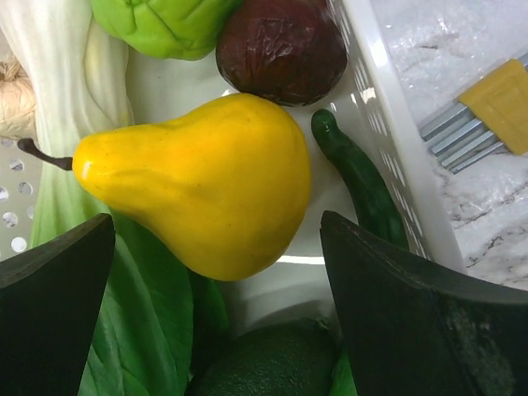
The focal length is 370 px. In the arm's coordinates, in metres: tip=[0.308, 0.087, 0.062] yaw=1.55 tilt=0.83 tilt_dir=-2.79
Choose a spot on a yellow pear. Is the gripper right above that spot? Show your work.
Yellow pear: pixel (210, 181)
Spot straight below the gripper: (216, 222)
Gap right in the image ≈ 0.007 m
Gap up in the image ≈ 0.019 m
Image right, in the arm's axes = (cos(yaw), sin(yaw)) = (cos(1.55), sin(1.55)) = (0.021, 1.000)
Image up, in the arm's axes = (-sin(yaw), cos(yaw)) = (-1.000, 0.021)
Move = gap right × image right + gap up × image up = 0.007 × (0.021, 1.000) + 0.019 × (-1.000, 0.021) = (-0.019, 0.007) m
New position = tip + move = (0.308, 0.087) + (-0.019, 0.007) = (0.289, 0.094) m
Length of the move = √((-0.019)² + 0.007²) = 0.02025 m
Lined up (within 0.02 m)? 0.02025 ≥ 0.02, so no
